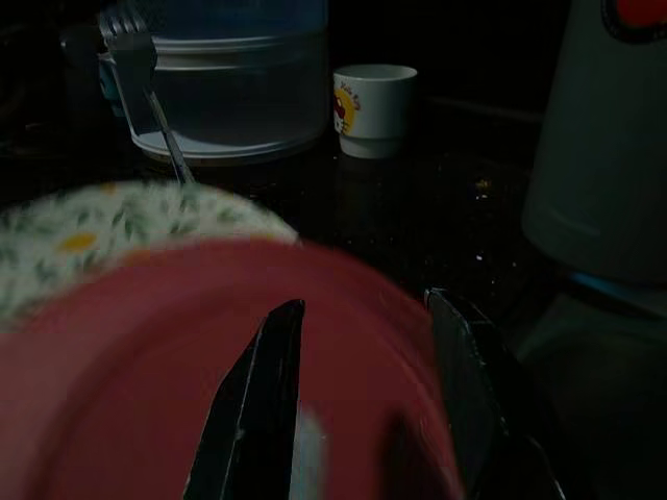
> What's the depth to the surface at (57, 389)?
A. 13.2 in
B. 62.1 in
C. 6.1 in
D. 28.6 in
C
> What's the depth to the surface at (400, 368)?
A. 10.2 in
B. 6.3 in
B
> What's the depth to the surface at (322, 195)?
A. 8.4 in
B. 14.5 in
B
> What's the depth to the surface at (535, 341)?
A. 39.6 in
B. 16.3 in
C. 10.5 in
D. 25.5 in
C
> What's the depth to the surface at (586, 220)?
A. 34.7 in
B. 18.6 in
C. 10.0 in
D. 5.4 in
C
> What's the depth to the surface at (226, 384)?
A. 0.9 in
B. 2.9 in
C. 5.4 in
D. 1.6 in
B
